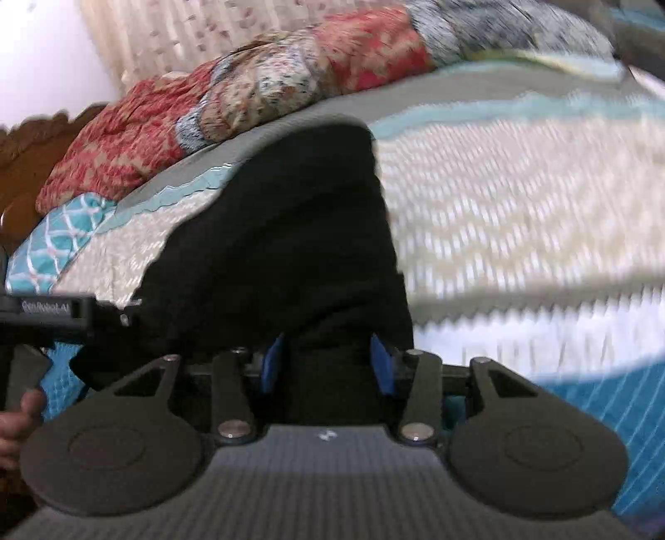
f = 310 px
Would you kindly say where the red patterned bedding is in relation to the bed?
It is lying on top of the bed, toward the far side.
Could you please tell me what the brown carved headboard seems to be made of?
Wood, by the look of it
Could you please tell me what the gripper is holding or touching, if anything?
A piece of black cloth
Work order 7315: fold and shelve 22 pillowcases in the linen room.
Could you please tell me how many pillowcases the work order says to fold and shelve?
The work order says to fold and shelve 22 pillowcases.
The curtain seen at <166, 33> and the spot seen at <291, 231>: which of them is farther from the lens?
The curtain
